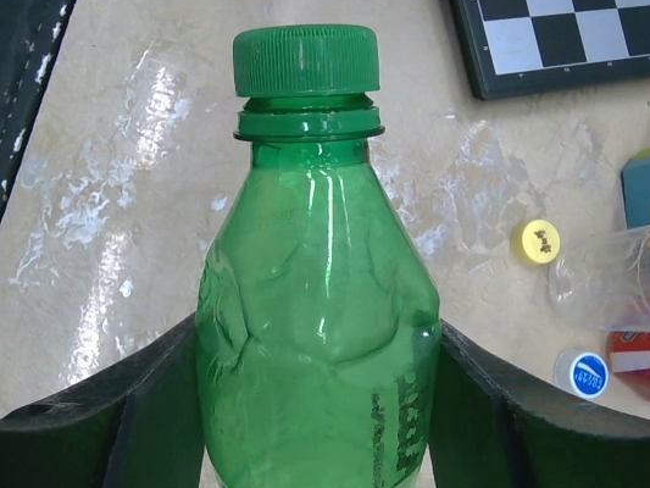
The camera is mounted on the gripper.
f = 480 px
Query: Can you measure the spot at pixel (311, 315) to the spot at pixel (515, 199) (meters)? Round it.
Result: It comes to 0.27 m.
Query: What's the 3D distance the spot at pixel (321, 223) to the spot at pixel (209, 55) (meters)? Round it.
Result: Somewhere around 0.23 m.
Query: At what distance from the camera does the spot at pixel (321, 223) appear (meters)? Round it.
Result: About 0.10 m.
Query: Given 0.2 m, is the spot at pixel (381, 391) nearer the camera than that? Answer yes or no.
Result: Yes.
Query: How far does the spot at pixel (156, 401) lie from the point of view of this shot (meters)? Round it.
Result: Somewhere near 0.09 m.
